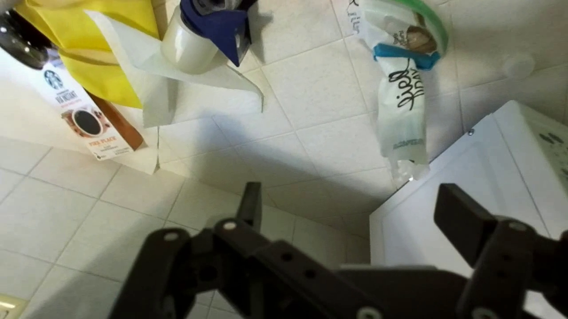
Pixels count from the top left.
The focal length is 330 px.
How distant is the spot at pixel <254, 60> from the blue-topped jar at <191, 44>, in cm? 8.6 cm
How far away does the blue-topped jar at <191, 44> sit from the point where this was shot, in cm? 34.5 cm
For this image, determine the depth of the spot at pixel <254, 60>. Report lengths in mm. 405 mm
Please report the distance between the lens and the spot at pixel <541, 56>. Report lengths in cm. 34.8 cm
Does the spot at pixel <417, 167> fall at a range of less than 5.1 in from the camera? no
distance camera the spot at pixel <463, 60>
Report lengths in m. 0.363 m
